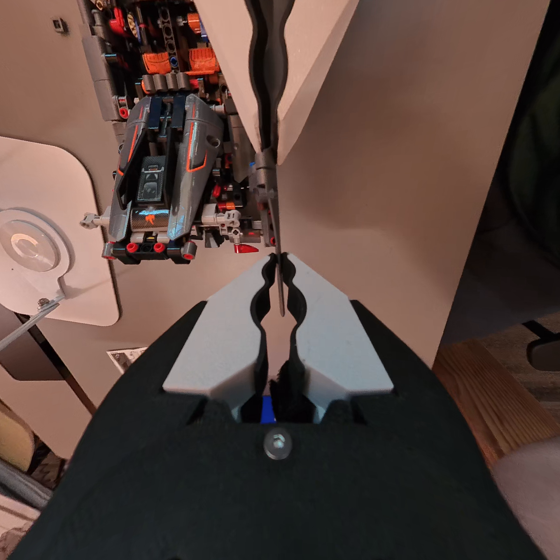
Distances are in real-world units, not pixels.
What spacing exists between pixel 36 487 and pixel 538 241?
1.851 ft

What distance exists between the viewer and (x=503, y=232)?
287 millimetres

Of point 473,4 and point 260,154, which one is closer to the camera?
point 260,154

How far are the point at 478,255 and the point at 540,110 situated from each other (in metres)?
0.162

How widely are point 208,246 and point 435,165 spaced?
23.4cm

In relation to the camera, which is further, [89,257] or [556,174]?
[89,257]

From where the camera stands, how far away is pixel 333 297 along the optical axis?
97 mm

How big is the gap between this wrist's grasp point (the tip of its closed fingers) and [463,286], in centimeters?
33.4

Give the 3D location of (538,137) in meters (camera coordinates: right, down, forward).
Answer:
(0.240, -0.132, 0.218)

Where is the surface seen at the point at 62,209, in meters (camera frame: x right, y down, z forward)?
(-0.239, -0.077, 0.258)

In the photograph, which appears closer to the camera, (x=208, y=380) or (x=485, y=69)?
(x=208, y=380)

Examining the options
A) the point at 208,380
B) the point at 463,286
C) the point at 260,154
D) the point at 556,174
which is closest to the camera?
the point at 208,380

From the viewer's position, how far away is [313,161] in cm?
22.7

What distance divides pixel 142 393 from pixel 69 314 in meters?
0.372

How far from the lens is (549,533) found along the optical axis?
120 millimetres

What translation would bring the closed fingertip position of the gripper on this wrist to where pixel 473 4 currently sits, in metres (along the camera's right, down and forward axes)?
(0.142, -0.187, 0.021)

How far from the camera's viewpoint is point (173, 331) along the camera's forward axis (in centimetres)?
8.1

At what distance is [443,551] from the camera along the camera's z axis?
37mm

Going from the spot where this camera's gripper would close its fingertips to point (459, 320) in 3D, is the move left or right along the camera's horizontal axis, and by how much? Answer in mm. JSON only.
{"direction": "right", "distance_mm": 293}

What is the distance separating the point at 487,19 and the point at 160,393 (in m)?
0.314

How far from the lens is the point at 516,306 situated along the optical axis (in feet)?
1.134

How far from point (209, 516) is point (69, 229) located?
13.33 inches

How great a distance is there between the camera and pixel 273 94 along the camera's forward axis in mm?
180

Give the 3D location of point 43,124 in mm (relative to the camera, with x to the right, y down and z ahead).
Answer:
(-224, -147, 223)

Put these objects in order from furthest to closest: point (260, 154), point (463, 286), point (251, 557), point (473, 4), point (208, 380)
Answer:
point (463, 286) > point (473, 4) > point (260, 154) > point (208, 380) > point (251, 557)

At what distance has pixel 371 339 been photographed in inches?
3.06

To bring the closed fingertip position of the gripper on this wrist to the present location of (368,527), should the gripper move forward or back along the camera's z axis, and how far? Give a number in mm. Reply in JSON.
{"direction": "back", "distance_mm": 113}
